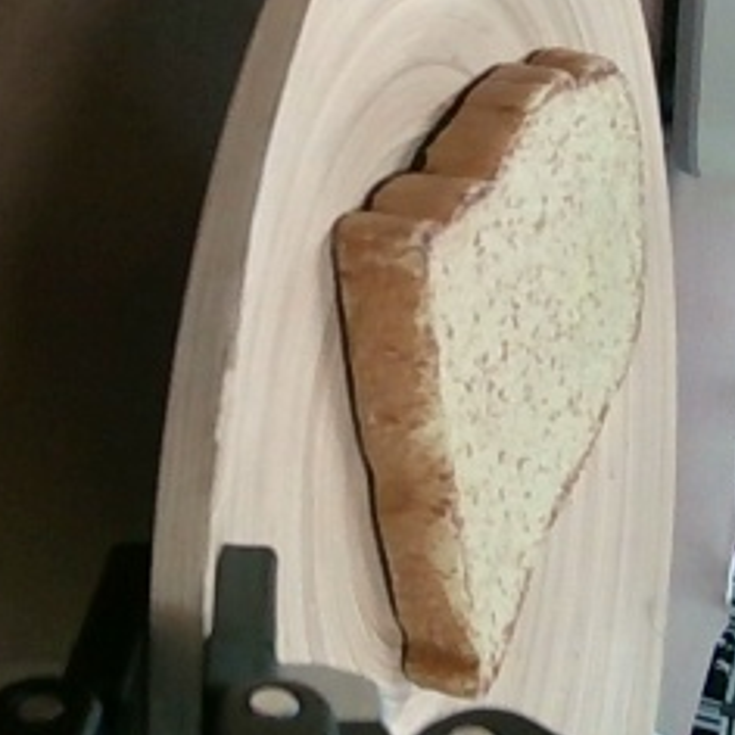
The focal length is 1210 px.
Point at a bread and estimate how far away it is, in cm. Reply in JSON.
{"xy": [490, 272], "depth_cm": 22.8}
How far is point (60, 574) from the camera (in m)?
0.217
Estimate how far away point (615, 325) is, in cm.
30.3
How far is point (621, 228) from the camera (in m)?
0.299
